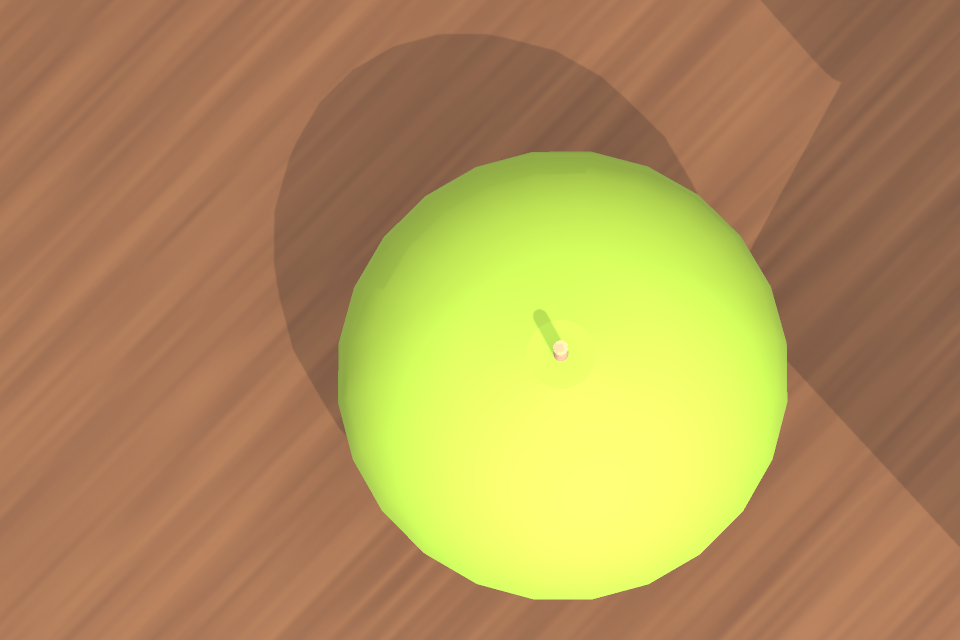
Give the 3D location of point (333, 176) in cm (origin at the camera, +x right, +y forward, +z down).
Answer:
(-2.9, 57.9, -2.8)

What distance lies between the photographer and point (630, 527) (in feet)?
1.66

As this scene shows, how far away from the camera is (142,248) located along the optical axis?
0.58m

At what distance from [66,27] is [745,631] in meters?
0.18

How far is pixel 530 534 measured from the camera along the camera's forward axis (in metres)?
0.51

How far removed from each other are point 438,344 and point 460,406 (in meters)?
0.01

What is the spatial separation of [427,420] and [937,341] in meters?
0.12

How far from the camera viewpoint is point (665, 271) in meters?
0.51

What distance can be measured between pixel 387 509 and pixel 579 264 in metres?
0.06

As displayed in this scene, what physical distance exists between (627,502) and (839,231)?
3.86 inches

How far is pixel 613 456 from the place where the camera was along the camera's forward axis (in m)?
0.50

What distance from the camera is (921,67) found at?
1.896ft

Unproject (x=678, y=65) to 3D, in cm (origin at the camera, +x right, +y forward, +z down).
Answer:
(3.9, 58.0, -5.0)

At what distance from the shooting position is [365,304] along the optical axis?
1.706ft

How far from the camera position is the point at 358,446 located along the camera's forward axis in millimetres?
522

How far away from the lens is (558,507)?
1.646ft

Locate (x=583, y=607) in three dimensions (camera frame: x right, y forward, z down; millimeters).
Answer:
(20, 568, 56)
